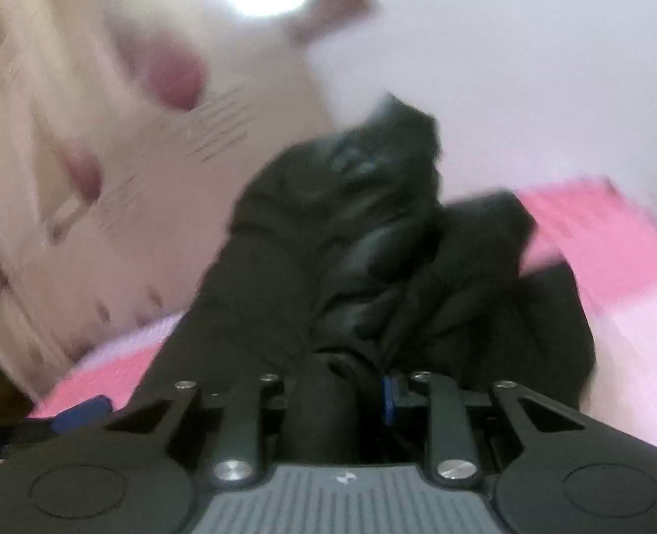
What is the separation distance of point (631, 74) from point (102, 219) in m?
0.903

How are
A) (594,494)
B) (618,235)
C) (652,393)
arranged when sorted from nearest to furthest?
(594,494), (652,393), (618,235)

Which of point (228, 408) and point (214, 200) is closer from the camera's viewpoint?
point (228, 408)

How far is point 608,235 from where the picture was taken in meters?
0.290

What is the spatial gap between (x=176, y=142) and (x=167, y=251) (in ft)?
0.732

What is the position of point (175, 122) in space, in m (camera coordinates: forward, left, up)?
(0.496, 0.225, 0.210)

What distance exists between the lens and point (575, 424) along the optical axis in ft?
0.213

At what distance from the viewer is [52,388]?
3.353 ft

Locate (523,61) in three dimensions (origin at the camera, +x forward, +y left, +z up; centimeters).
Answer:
(40.6, -25.7, 27.9)

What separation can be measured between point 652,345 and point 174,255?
697 millimetres

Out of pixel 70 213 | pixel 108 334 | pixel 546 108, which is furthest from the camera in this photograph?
pixel 108 334

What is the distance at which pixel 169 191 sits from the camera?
60.3cm

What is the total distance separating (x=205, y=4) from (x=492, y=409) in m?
0.579

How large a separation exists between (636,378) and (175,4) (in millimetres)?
660

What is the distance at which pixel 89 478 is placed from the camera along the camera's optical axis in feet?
0.157

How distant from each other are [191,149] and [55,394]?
0.749 metres

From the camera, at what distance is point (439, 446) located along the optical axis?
0.060 meters

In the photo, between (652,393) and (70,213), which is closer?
(652,393)

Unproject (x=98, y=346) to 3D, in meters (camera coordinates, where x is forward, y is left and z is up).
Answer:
(0.880, 0.629, -0.210)

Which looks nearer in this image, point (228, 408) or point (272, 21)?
point (228, 408)

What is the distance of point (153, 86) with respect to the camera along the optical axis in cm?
46.7

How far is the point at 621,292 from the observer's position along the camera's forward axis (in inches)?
9.00

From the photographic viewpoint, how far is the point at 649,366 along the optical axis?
16.7 centimetres
